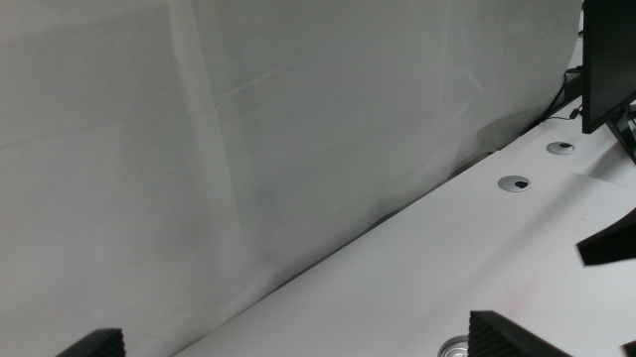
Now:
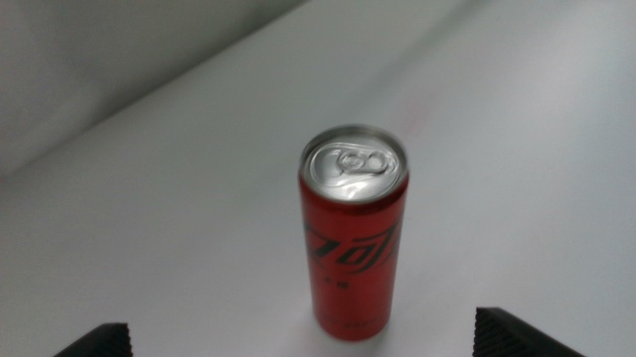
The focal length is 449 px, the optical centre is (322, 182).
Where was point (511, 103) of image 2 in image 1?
[599, 303]
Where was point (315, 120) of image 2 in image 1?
[439, 301]
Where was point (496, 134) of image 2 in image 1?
[587, 329]
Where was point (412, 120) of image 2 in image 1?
[517, 309]
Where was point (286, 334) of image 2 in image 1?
out of view
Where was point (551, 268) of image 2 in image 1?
out of view
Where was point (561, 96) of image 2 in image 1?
out of view
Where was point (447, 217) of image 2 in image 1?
out of view
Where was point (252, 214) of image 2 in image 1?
out of view
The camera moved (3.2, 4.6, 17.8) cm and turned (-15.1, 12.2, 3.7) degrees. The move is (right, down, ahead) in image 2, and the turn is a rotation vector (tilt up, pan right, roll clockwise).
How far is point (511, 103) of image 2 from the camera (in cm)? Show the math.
In image 1: (599, 303)
Lens distortion: small
Without the rotation = (599, 303) rotated by (15.1, -12.2, -3.7) degrees = (478, 163)
Shift in y = 163 − 103 = 60 px
Pixels from centre = 163 − 182 = -19 px
Depth = (focal length × move down − pixels from centre × move ahead) / shift = (449 × 4.6 − (-19) × 17.8) / 60 = (2065.4 − (-338.2)) / 60 = 2403.6 / 60 = 40.1 cm
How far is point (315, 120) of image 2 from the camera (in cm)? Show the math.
In image 1: (439, 301)
Lens distortion: small
Without the rotation = (439, 301) rotated by (15.1, -12.2, -3.7) degrees = (342, 174)
Shift in y = 174 − 120 = 54 px
Pixels from centre = 174 − 182 = -8 px
Depth = (focal length × move down − pixels from centre × move ahead) / shift = (449 × 4.6 − (-8) × 17.8) / 54 = (2065.4 − (-142.4)) / 54 = 2207.8 / 54 = 40.9 cm
